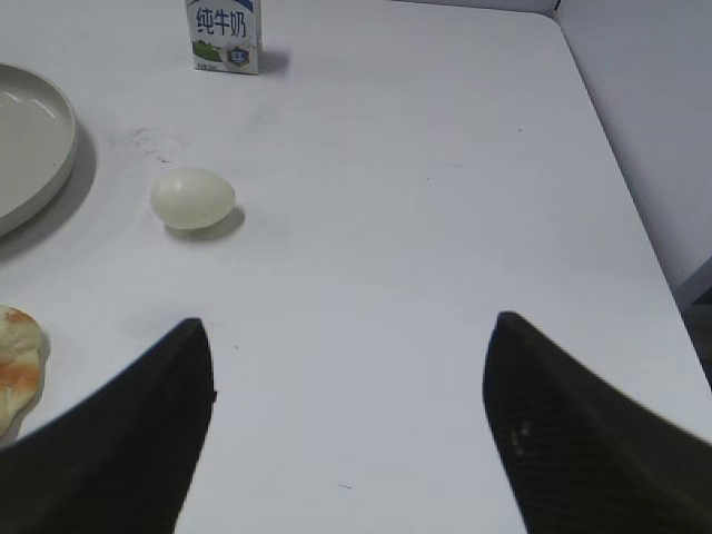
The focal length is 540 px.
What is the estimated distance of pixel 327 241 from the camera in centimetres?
44.4

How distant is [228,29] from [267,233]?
0.236 metres

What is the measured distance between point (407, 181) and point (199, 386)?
40.1 centimetres

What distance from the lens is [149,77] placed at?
22.62 inches

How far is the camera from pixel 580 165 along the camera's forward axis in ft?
1.704

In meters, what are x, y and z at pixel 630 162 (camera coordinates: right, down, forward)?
(0.272, -0.084, 0.551)

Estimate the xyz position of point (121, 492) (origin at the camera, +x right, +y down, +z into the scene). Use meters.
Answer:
(-0.032, 0.034, 0.075)

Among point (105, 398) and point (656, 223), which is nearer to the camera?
point (105, 398)

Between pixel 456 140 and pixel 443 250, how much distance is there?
0.142 meters

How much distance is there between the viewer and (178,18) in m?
0.650

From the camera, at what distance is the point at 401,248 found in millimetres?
442

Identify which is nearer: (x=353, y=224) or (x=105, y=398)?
(x=105, y=398)

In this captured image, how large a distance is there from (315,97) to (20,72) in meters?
0.270

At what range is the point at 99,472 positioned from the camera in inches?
2.72

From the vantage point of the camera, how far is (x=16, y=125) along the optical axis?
1.606 feet

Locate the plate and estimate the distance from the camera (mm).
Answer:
(33, 139), 480 mm

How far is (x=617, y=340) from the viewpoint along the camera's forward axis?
0.398 metres

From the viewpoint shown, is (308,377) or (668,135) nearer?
(308,377)
